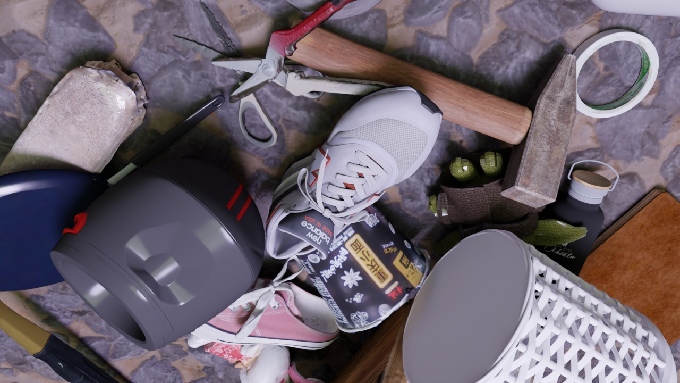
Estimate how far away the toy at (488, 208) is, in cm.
56.2
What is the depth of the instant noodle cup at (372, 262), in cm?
57.0
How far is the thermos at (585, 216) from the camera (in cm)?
60.7
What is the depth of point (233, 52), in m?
0.515
